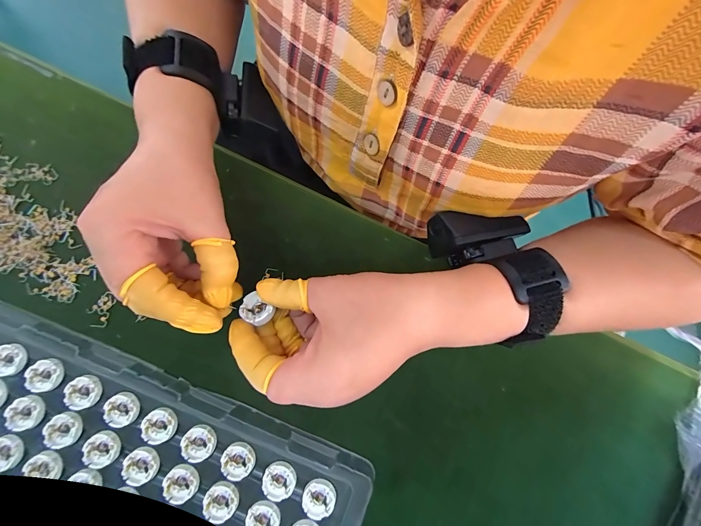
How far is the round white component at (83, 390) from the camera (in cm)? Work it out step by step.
Endpoints: (63, 391), (102, 391)
Actual size ≈ 2.9 cm
Apparent size = 102 − 63 = 39 px
Focal length ≈ 310 px
Depth = focal length × actual size / apparent size = 310 × 2.9 / 39 = 23.1 cm
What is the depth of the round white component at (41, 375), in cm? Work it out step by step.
Endpoints: (23, 375), (64, 375)
Actual size ≈ 3.0 cm
Apparent size = 64 − 23 = 41 px
Depth = focal length × actual size / apparent size = 310 × 3.0 / 41 = 22.7 cm
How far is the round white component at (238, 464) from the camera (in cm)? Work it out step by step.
Endpoints: (237, 441), (237, 481)
Actual size ≈ 2.8 cm
Apparent size = 481 − 441 = 40 px
Depth = focal length × actual size / apparent size = 310 × 2.8 / 40 = 21.7 cm
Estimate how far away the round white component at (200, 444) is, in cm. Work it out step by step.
Endpoints: (198, 424), (198, 463)
Actual size ≈ 2.8 cm
Apparent size = 463 − 424 = 39 px
Depth = focal length × actual size / apparent size = 310 × 2.8 / 39 = 22.3 cm
